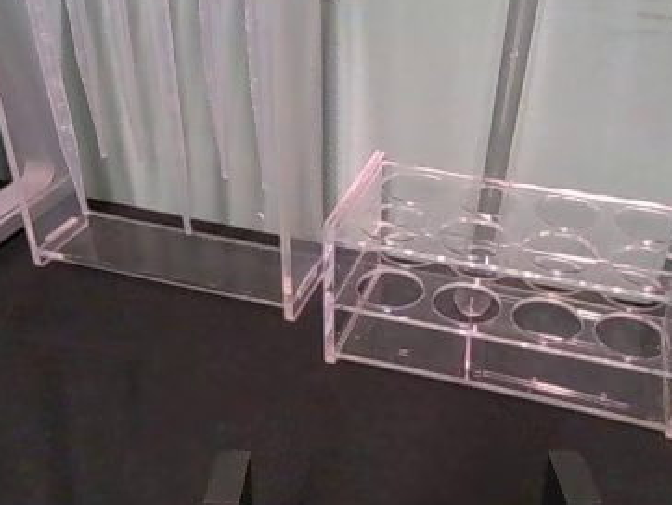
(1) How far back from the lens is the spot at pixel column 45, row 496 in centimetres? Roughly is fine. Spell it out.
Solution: Twenty-eight centimetres
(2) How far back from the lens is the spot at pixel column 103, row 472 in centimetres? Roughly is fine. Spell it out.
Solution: Twenty-nine centimetres
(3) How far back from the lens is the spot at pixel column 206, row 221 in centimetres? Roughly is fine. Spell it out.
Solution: Forty-four centimetres
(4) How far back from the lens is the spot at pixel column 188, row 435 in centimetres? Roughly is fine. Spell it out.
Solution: Thirty centimetres
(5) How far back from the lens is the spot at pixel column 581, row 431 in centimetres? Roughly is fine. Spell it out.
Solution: Thirty centimetres
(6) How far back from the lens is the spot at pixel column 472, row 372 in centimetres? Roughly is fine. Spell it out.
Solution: Thirty-three centimetres
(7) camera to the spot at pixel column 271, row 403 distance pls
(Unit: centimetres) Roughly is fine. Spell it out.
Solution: Thirty-two centimetres
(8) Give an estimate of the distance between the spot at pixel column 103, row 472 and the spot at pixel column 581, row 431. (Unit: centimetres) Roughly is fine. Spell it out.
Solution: Nineteen centimetres
